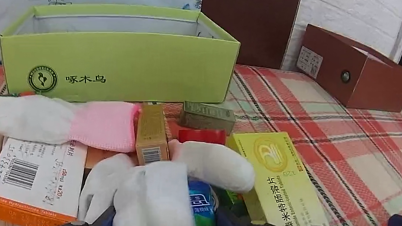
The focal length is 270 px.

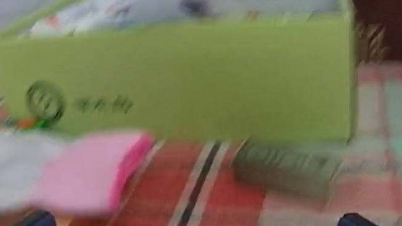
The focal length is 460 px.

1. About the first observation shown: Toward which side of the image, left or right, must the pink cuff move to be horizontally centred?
right
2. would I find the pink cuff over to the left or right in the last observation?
left
